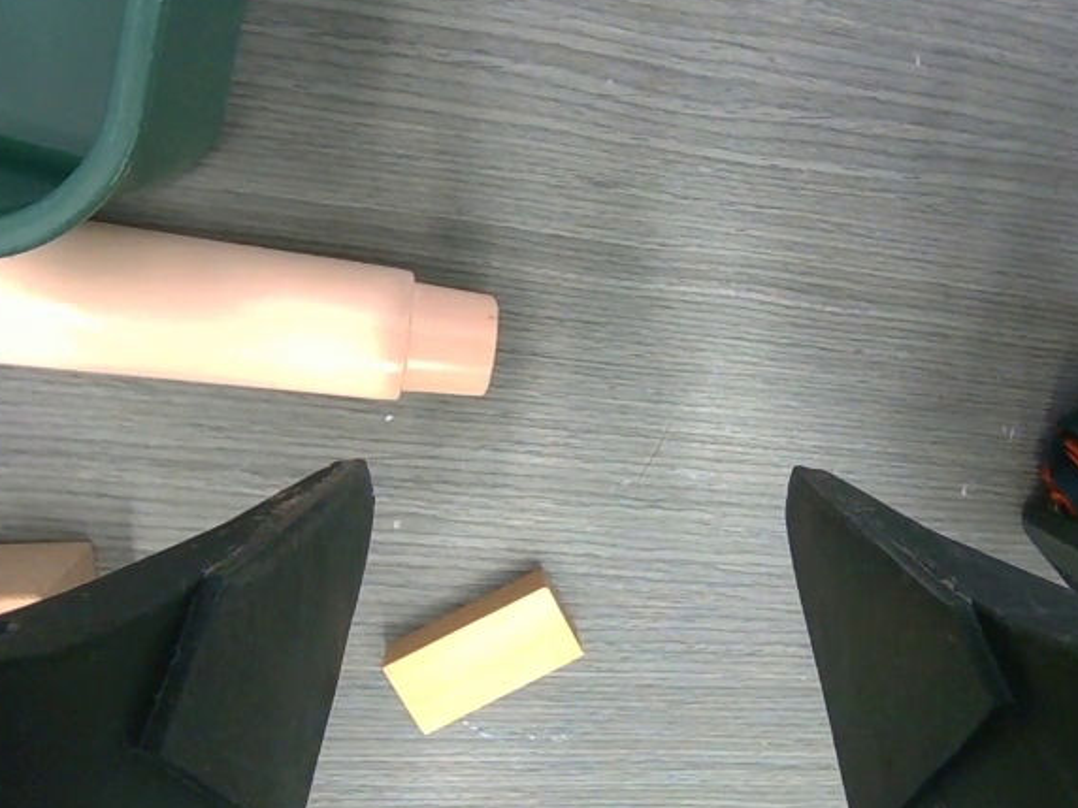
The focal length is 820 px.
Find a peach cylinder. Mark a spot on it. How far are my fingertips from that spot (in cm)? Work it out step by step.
Where the fingertips would meet: pixel (572, 480), depth ≈ 14.9 cm
Peach cylinder: pixel (166, 313), depth ≈ 17.1 cm
Ahead = object depth − fingertip depth = 17.1 − 14.9 = 2.2 cm
Right of the fingertips ≈ -8.6 cm
Down from the fingertips ≈ -3.2 cm
Distance = √(ahead² + right² + down²) = √(2.2² + (-8.6)² + (-3.2)²) = 9.4 cm
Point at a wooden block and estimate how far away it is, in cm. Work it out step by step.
Pixel: (481, 646)
Opposite edges: (396, 694), (562, 610)
Apparent size = √((562 − 396)² + (694 − 610)²) = 186 px
Physical size ≈ 5.1 cm
Depth = focal length × physical size ÷ apparent size = 820 × 5.1 ÷ 186 = 22.5 cm
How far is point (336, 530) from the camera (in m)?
0.130
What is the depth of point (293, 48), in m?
0.190
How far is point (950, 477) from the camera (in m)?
0.250
